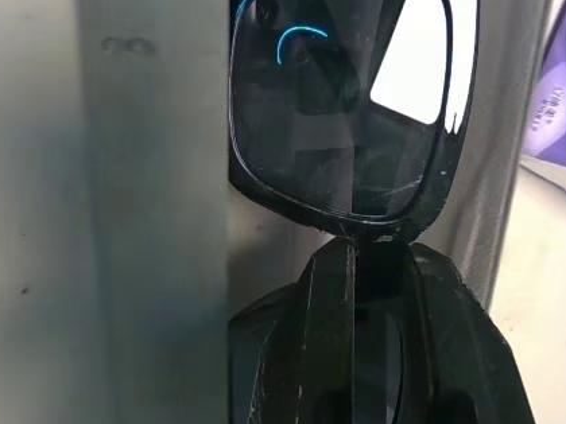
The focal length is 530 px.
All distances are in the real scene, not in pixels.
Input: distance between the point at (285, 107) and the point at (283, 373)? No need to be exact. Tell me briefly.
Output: I'd say 5 centimeters.
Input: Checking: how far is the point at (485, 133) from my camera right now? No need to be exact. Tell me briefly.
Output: Around 12 centimeters.
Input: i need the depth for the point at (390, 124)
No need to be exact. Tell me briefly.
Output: Depth: 11 centimeters.
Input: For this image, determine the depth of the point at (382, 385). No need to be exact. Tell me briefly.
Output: Depth: 12 centimeters.
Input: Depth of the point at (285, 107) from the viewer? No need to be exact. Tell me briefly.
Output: Looks like 11 centimeters.
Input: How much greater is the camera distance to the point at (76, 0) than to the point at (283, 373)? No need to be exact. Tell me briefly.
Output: That's about 2 centimeters.
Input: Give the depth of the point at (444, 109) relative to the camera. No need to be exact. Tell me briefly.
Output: 11 centimeters from the camera.
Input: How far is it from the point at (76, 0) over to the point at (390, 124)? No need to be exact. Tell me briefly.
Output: About 7 centimeters apart.
